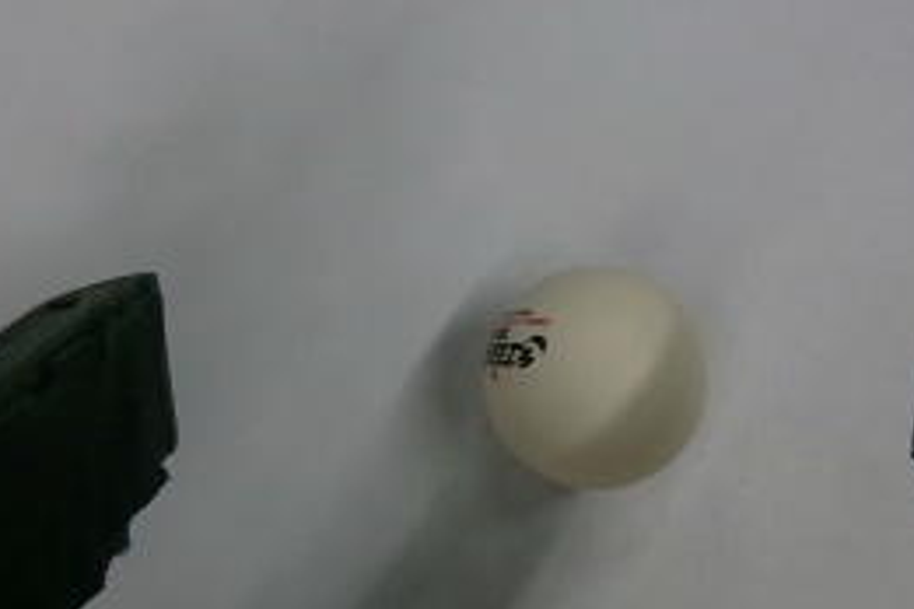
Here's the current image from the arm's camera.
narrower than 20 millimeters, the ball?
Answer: no
